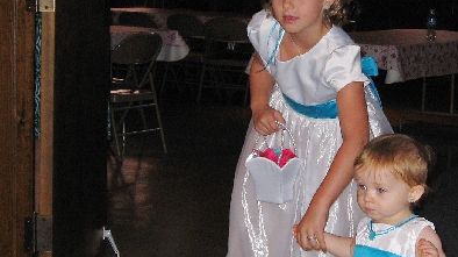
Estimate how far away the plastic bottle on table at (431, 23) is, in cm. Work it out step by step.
Opposite edges: (431, 9), (431, 41)
Actual size ≈ 23.6 cm
Size in the image = 41 − 9 = 32 px
Focal length ≈ 1000 px
Distance = focal length × actual size / size in the image = 1000 × 23.6 / 32 = 737.5 cm
